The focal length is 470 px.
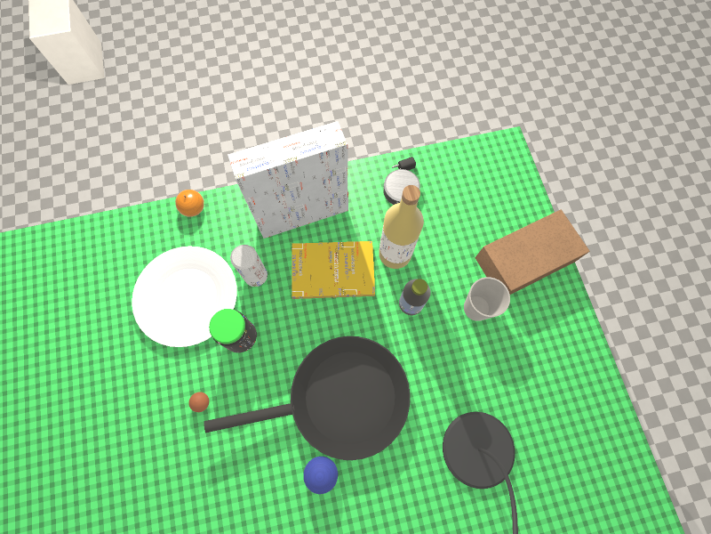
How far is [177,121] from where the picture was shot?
79.10 inches

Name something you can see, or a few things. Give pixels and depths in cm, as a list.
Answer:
- jar [233,330]: 89.5 cm
- bottle [401,230]: 87.3 cm
- can [397,184]: 109.3 cm

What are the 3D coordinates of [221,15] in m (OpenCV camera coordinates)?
(-0.629, -1.180, 2.192)

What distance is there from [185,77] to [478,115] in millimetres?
1310

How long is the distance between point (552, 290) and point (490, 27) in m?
1.65

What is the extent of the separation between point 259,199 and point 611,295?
1481mm

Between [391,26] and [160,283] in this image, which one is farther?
[391,26]

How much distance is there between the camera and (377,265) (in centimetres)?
106.7

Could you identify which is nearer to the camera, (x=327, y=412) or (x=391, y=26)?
(x=327, y=412)

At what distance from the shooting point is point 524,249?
100.3 centimetres

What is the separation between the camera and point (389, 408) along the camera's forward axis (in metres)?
0.97

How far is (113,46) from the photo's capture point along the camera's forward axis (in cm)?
212.9

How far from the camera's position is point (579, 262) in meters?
1.83

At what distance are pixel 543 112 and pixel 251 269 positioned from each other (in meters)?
1.66

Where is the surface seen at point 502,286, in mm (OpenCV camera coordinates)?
(301, 39, 954)

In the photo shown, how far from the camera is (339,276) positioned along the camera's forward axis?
1041mm

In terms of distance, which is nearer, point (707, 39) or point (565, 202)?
point (565, 202)

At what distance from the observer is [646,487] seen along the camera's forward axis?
3.047 feet
